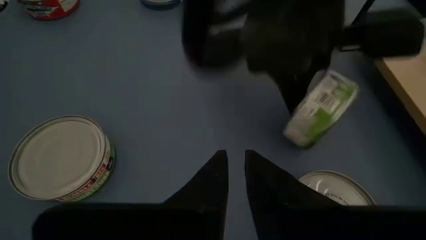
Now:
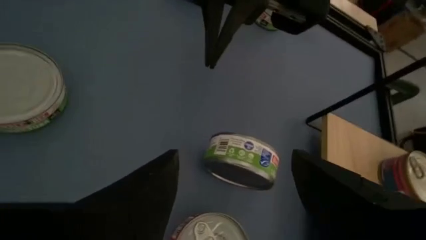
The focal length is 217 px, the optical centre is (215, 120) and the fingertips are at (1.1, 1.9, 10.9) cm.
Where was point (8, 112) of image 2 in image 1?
[73, 178]
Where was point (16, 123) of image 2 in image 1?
[84, 184]
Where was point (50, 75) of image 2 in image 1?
[91, 131]
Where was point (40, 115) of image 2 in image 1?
[99, 168]
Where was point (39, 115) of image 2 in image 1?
[98, 168]
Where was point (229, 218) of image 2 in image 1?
[329, 173]
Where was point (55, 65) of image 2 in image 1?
[89, 121]
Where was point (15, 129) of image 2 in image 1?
[86, 192]
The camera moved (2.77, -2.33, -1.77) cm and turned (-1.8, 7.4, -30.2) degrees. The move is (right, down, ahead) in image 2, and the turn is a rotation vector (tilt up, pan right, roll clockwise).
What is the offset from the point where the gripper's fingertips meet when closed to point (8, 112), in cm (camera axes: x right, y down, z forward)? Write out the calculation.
In image 1: (73, 178)
Lens distortion: small
Without the rotation = (73, 178) rotated by (1.8, -7.4, 30.2) degrees = (21, 82)
Disparity in y = 82 − 112 = -30 px
Pixels from centre = 82 − 120 = -38 px
Depth = (focal length × move down − pixels from centre × move ahead) ÷ disparity = (217 × (-2.33) − (-38) × (-1.77)) ÷ (-30) = (-505.61 − 67.26) ÷ (-30) = -572.87 ÷ (-30) = 19.1 cm
Right of the camera ≈ -18.4 cm
Down from the camera ≈ -0.8 cm
From the fingertips = (right, down, depth) − fingertips = (-18.4, -0.8, 19.1) − (1.1, 1.9, 10.9) = (-19.5, -2.7, 8.2) cm
Between the fingers? no
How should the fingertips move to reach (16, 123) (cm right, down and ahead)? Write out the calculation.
In image 1: (84, 184)
Lens distortion: small
Without the rotation = (84, 184) rotated by (1.8, -7.4, 30.2) degrees = (29, 94)
Disparity in y = 94 − 123 = -29 px
Pixels from centre = 94 − 120 = -26 px
Depth = (focal length × move down − pixels from centre × move ahead) ÷ disparity = (217 × (-2.33) − (-26) × (-1.77)) ÷ (-29) = (-505.61 − 46.02) ÷ (-29) = -551.63 ÷ (-29) = 19.0 cm
Right of the camera ≈ -17.6 cm
Down from the camera ≈ 0.2 cm
From the fingertips = (right, down, depth) − fingertips = (-17.6, 0.2, 19.0) − (1.1, 1.9, 10.9) = (-18.7, -1.7, 8.1) cm
Between the fingers? no
